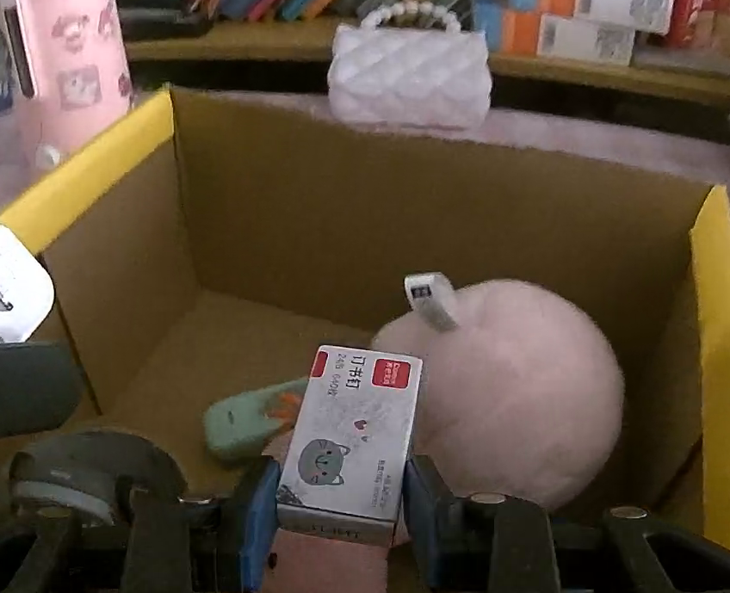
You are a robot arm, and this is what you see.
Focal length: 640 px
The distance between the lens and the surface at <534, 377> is 18 cm.
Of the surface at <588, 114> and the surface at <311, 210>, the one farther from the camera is the surface at <588, 114>.
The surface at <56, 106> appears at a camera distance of 37 cm.
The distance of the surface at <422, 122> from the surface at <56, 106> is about 27 cm.
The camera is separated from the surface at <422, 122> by 49 cm.
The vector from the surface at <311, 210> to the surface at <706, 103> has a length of 44 cm.
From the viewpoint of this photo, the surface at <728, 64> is 53 cm away.
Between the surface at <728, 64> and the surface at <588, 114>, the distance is 17 cm.
